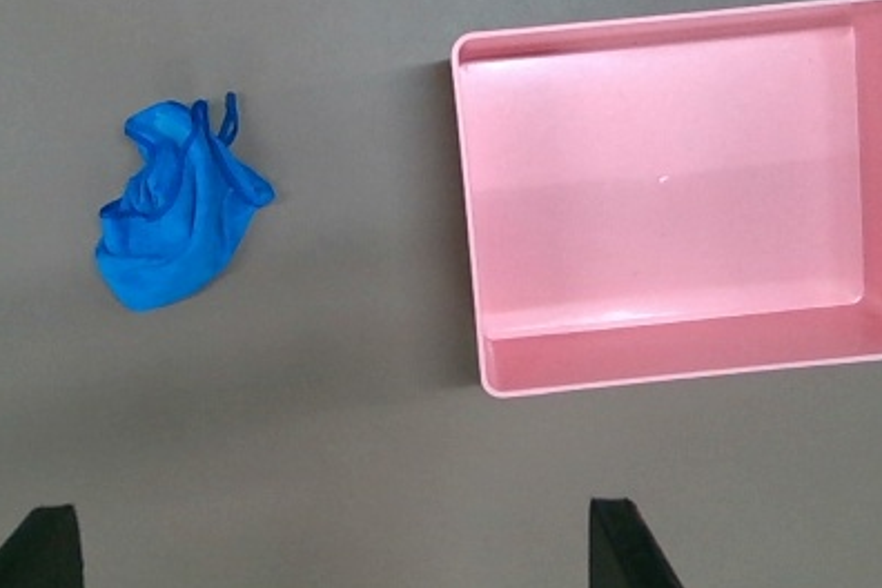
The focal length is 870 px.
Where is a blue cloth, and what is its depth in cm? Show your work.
Location: (172, 232)
Edge pixels: (140, 113), (206, 280)
Span in the image = sqrt((206 - 140)^2 + (280 - 113)^2) = 180 px
Actual span ≈ 13.3 cm
Distance = focal length * actual span / span in the image = 870 * 13.3 / 180 = 64.3 cm
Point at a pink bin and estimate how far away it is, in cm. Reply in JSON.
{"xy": [711, 190], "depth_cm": 65.2}
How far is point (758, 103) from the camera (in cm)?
64.4
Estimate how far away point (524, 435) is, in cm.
67.9
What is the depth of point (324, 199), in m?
0.66
